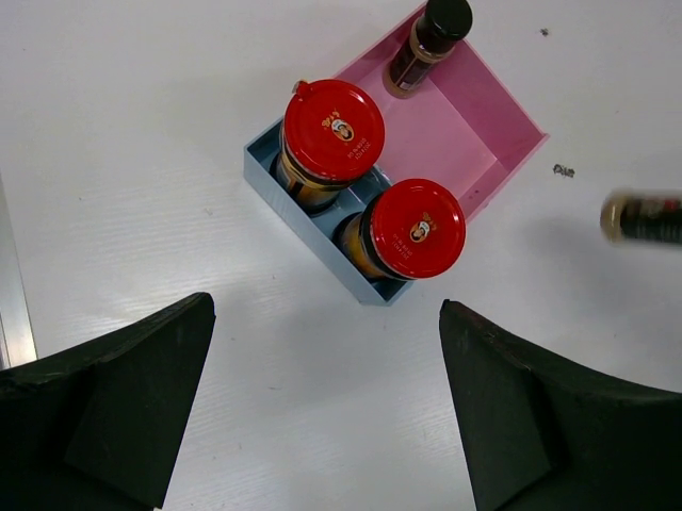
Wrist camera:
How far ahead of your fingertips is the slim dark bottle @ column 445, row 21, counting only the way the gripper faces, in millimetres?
roughly 270 mm

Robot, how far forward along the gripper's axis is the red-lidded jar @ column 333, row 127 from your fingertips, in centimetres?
roughly 14.7 cm

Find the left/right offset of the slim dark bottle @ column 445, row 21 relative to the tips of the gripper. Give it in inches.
right: 3.4 in

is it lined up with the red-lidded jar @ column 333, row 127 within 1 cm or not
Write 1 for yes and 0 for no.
0

